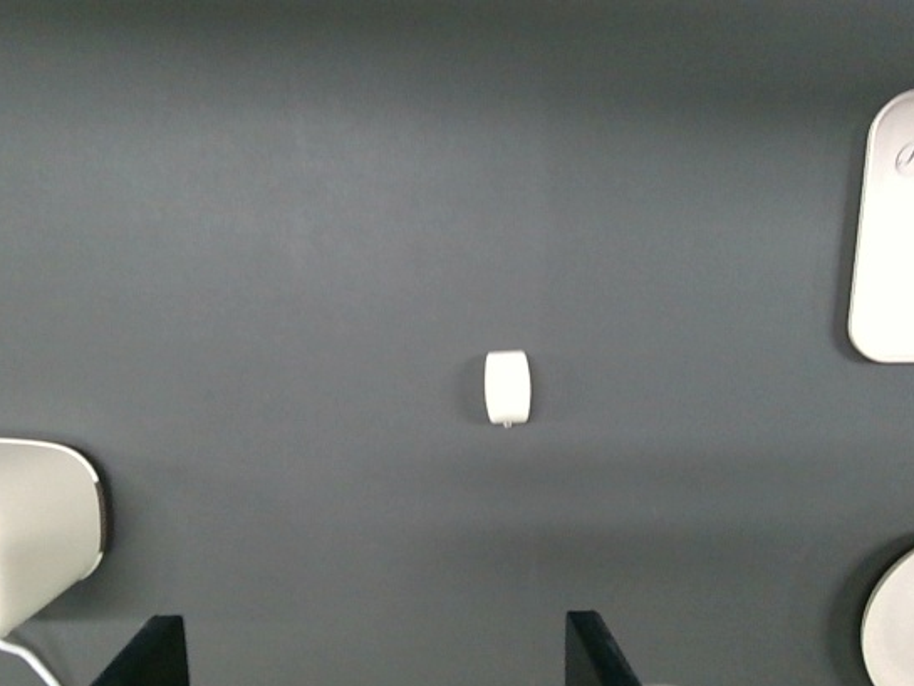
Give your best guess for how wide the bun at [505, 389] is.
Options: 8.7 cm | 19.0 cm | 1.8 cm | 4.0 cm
4.0 cm
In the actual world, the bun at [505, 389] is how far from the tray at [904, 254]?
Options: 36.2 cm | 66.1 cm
36.2 cm
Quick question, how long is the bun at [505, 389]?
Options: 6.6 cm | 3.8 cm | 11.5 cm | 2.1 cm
6.6 cm
